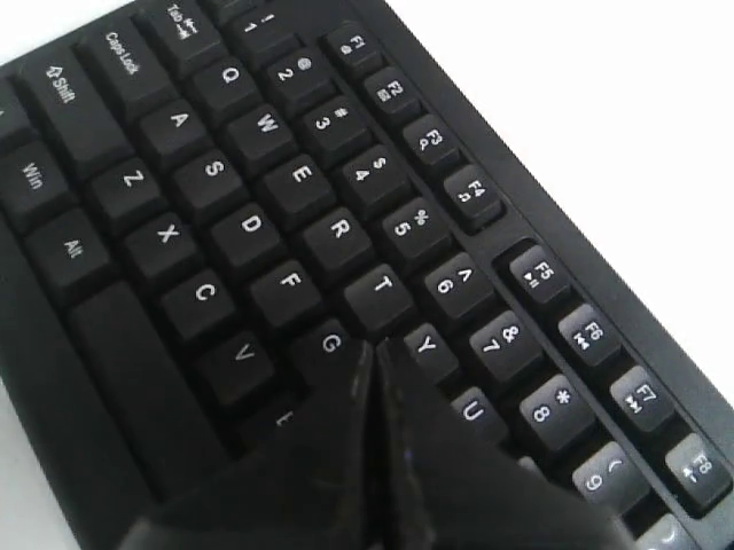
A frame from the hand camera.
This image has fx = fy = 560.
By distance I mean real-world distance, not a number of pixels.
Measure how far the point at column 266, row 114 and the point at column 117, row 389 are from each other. approx 8.1 cm
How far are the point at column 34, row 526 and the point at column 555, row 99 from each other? Close to 19.5 cm.
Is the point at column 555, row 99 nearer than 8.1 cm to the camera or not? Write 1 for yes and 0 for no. 0
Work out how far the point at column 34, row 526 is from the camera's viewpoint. The point at column 34, row 526 sits about 14.0 cm away.
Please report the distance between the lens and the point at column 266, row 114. Somewhere near 15.8 cm.
